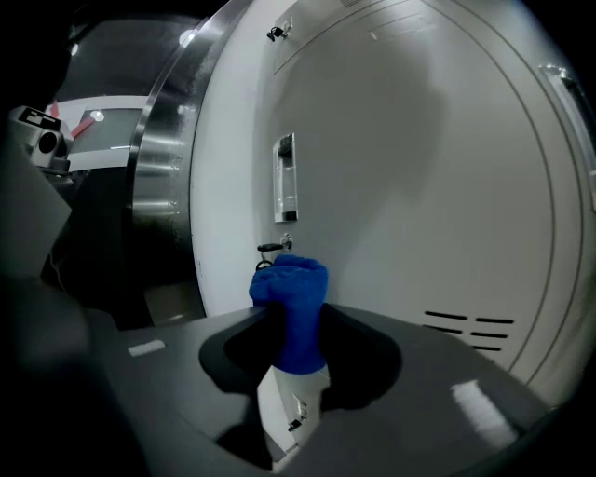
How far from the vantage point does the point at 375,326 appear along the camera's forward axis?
0.203 feet

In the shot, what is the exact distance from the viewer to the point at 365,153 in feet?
0.309

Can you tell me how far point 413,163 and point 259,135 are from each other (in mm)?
243

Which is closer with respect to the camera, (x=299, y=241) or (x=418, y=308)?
(x=418, y=308)

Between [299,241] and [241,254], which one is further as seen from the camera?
[241,254]

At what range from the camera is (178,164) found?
143 millimetres

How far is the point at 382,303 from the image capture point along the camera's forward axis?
93mm

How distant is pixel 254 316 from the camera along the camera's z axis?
3.02 inches

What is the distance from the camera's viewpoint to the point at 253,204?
236 millimetres

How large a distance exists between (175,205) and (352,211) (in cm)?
21.4

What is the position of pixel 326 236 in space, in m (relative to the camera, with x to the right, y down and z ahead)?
(0.025, 0.000, 0.128)

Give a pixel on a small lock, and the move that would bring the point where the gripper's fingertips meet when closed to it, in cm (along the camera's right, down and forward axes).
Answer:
(271, 249), offset (-2.3, -3.9, 4.3)

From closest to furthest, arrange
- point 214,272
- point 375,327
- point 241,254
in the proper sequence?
point 375,327
point 214,272
point 241,254

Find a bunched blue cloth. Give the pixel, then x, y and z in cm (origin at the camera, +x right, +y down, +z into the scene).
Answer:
(292, 306), at (-0.5, 5.2, 9.7)

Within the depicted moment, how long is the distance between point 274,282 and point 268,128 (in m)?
0.229

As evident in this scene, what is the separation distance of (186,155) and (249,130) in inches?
5.47

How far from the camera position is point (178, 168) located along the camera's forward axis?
14.5 cm

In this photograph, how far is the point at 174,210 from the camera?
150mm

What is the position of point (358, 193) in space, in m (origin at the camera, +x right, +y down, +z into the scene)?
(0.047, -0.033, 0.102)
